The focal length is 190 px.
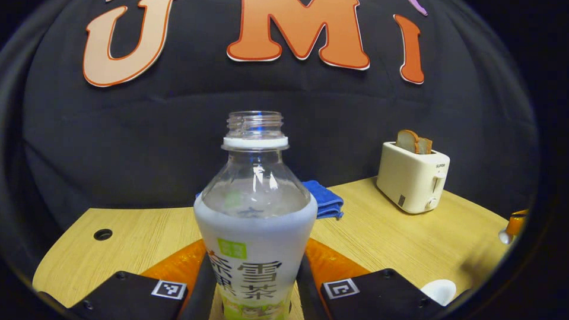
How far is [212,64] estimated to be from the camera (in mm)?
331

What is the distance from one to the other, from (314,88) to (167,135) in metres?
0.360

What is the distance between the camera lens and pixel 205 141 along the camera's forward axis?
1.299 feet

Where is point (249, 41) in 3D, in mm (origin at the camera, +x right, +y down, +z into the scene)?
(-63, -290, 330)

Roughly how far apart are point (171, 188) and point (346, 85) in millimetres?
536

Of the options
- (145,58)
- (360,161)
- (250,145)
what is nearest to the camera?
(250,145)

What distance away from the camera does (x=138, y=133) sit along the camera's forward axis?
1.098ft

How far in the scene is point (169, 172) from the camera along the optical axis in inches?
15.56

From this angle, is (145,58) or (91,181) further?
(91,181)

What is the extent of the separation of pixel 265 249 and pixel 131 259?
35.4cm

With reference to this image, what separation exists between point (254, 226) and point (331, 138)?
447 millimetres

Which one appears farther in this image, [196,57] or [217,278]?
[196,57]

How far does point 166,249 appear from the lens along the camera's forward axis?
0.279 metres

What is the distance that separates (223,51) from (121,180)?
441mm

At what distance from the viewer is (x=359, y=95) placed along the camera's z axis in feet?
1.475

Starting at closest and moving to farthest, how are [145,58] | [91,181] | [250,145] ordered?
[250,145], [145,58], [91,181]

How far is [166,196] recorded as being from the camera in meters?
0.416

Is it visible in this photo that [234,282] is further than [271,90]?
No

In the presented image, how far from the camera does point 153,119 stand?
33.7cm

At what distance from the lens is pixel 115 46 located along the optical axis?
0.751ft

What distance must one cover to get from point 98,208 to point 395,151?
0.891 m

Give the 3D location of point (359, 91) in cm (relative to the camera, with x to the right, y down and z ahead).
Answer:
(20.6, -19.9, 44.6)

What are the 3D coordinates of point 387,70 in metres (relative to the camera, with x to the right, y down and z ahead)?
(0.312, -0.282, 0.434)
